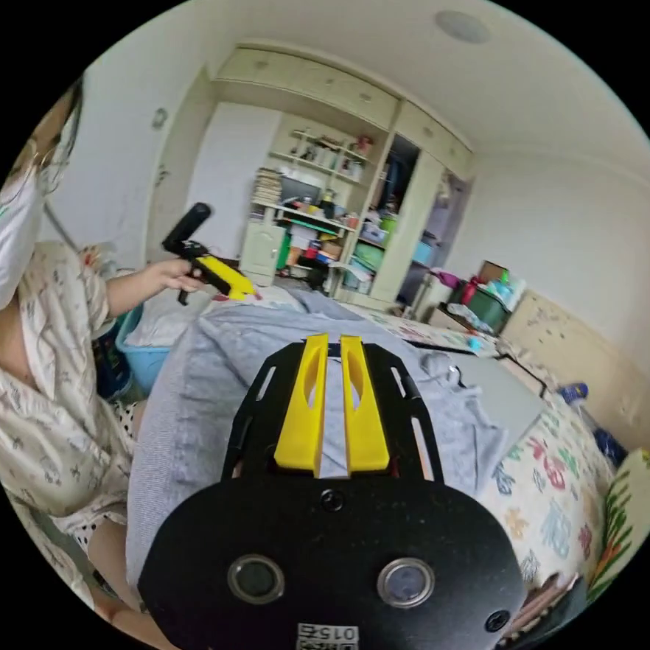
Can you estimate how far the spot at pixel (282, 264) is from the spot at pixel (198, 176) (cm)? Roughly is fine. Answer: About 206 cm apart.
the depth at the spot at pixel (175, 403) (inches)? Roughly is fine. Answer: It's roughly 11 in from the lens.
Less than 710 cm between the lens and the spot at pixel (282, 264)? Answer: Yes.
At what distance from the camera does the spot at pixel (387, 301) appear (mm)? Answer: Somewhere near 3459 mm.
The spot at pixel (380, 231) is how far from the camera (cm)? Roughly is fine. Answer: 293 cm or so.
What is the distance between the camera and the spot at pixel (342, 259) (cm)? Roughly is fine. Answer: That's 300 cm.
